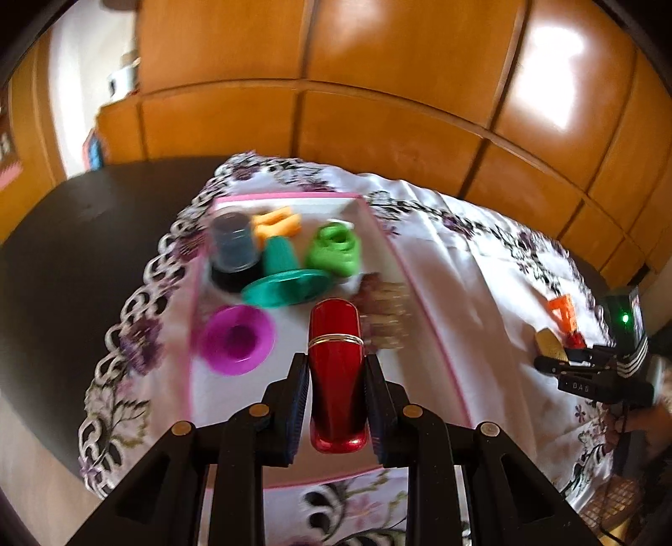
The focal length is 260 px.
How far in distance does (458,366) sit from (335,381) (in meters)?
0.170

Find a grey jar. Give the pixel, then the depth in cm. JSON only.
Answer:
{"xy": [233, 243], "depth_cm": 20.2}

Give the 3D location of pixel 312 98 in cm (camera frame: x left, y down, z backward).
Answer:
(4.0, -36.8, -38.4)

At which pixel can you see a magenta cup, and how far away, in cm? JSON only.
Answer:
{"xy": [237, 338], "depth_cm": 17.5}

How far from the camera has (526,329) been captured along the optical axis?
27.3 centimetres

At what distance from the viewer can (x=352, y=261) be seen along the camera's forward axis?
0.236 metres

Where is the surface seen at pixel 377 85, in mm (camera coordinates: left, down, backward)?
(-80, -382, -356)

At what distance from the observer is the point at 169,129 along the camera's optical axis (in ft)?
1.337

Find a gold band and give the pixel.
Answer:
(336, 338)

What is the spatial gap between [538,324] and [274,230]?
0.376m

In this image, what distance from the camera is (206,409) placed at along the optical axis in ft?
0.524

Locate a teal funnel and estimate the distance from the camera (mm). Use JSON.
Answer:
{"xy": [285, 276], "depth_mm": 205}

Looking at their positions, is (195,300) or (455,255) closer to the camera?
(195,300)

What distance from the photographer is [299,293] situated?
227 mm

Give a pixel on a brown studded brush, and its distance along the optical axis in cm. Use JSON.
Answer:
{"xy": [384, 313], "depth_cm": 18.6}

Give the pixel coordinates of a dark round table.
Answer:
[84, 235]

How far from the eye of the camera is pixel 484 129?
387mm

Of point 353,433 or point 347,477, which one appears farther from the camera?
point 347,477

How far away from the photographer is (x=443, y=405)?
18.3 cm

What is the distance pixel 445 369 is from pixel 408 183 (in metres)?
0.396

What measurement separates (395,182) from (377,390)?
17.58 inches

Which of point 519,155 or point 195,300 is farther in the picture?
point 519,155

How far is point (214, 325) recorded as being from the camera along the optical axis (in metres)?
0.155
